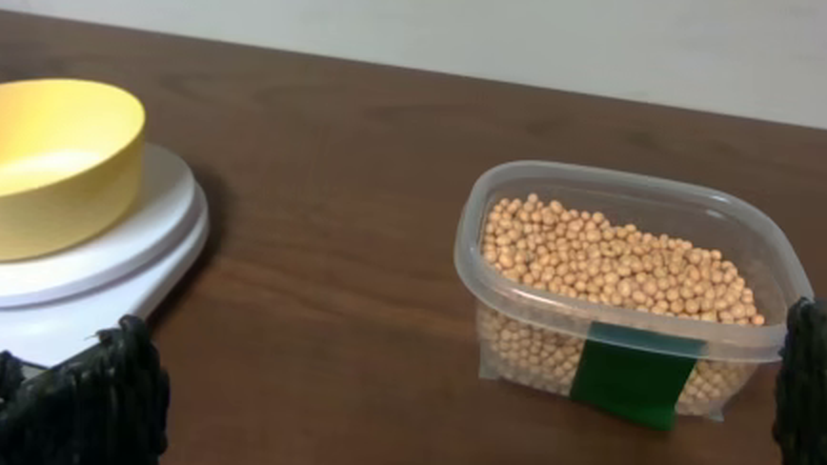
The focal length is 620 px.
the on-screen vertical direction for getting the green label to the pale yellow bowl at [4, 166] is up
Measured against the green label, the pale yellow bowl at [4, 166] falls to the left in the image.
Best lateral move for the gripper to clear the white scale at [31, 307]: right.
